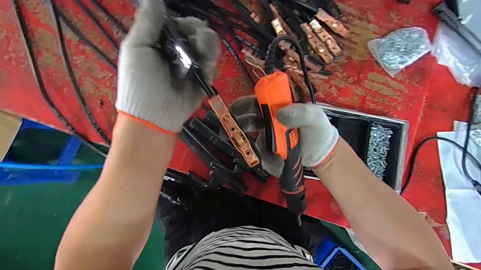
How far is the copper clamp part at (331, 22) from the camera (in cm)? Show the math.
Edge pixels: (317, 11), (348, 34)
Physical size ≈ 8.3 cm
Size in pixels = √((348 - 317)² + (34 - 11)²) = 39 px
Focal length ≈ 200 px
Distance = focal length × physical size / size in pixels = 200 × 8.3 / 39 = 42.6 cm
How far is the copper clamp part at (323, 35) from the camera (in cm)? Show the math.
Edge pixels: (311, 20), (340, 54)
Physical size ≈ 9.5 cm
Size in pixels = √((340 - 311)² + (54 - 20)²) = 45 px
Distance = focal length × physical size / size in pixels = 200 × 9.5 / 45 = 42.2 cm
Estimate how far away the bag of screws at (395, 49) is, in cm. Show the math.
Edge pixels: (377, 63), (425, 29)
Physical size ≈ 13.3 cm
Size in pixels = √((425 - 377)² + (63 - 29)²) = 59 px
Distance = focal length × physical size / size in pixels = 200 × 13.3 / 59 = 45.1 cm
